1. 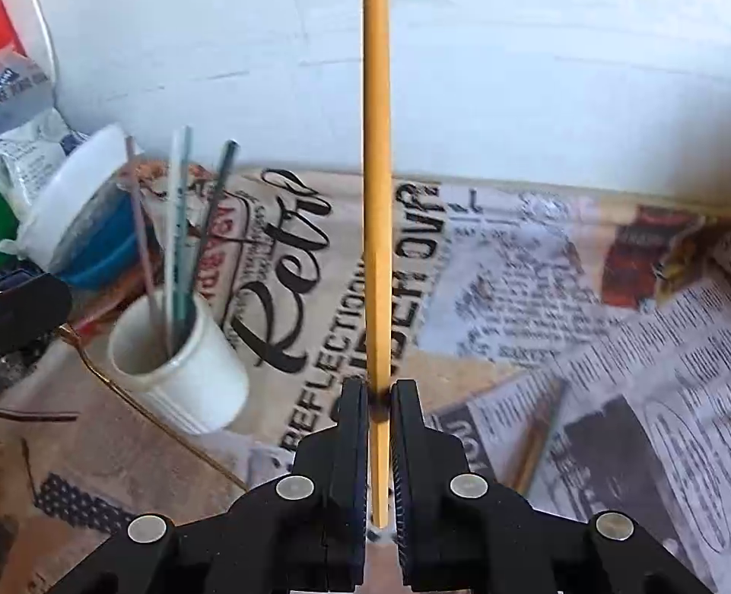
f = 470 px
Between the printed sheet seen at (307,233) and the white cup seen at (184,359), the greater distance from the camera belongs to the printed sheet.
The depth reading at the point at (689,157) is 0.327 meters.
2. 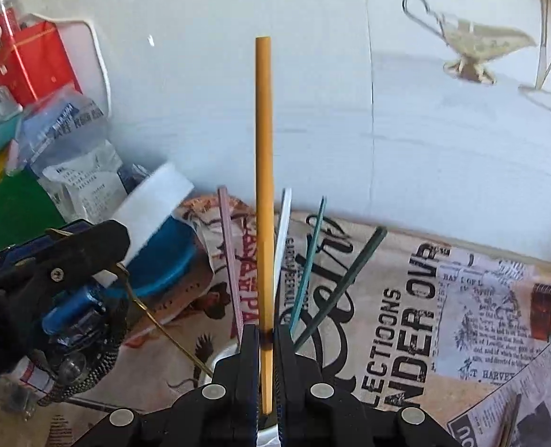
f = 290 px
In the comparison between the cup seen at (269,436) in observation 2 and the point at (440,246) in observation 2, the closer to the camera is the cup seen at (269,436) in observation 2.
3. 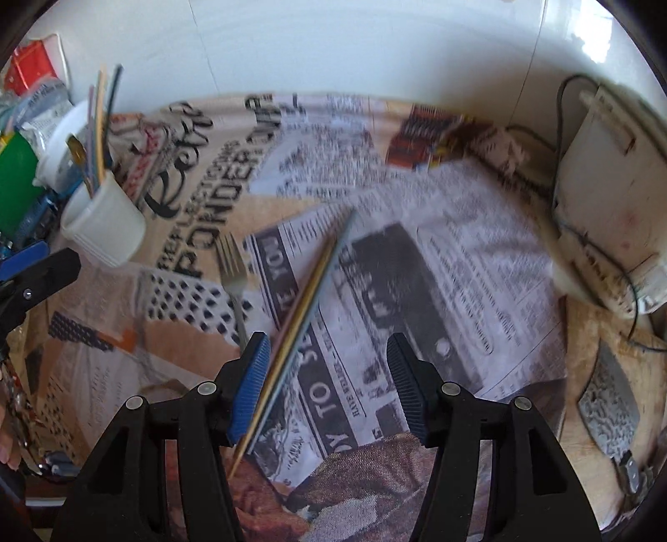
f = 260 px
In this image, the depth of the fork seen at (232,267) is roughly 0.233 meters.
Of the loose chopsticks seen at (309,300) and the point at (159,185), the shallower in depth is the loose chopsticks seen at (309,300).
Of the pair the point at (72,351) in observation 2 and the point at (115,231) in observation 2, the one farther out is the point at (72,351) in observation 2.
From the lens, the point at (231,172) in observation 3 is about 0.293 meters away.
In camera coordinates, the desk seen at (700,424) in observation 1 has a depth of 0.276 meters.
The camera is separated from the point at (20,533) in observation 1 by 0.320 meters.
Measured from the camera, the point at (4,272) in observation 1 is 0.463 meters away.
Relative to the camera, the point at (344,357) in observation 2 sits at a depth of 0.294 meters.
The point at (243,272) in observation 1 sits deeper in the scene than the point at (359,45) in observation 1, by 0.119 meters.
